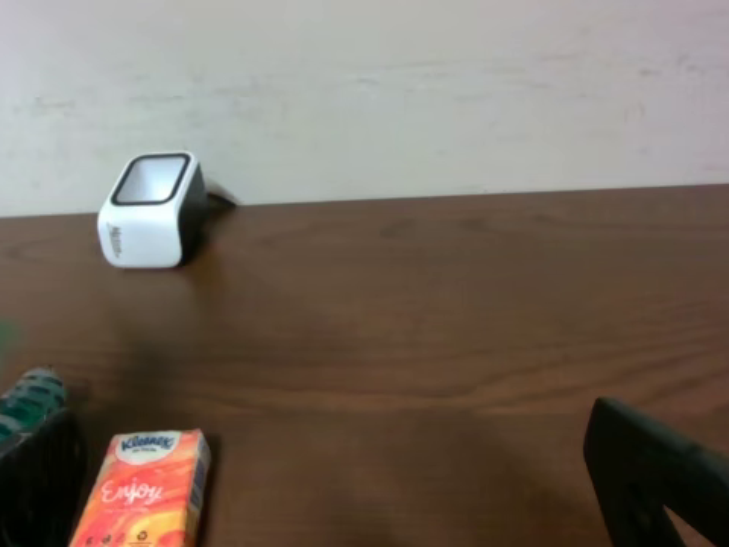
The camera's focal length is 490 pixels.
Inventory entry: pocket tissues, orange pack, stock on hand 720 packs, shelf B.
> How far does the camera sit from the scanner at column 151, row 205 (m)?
From the look of it, the scanner at column 151, row 205 is 0.462 meters from the camera.
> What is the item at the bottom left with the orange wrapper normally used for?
Wiping noses or hands
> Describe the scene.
A dark brown wooden surface sits against a pale, slightly marked wall. A white and black device stands near the wall on the left, with an orange Kleenex pack and a green, shiny item closer to the camera. Black gripper fingers show at the lower left and right edges.
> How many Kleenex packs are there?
Just one
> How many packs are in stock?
There are 720 packs in stock.
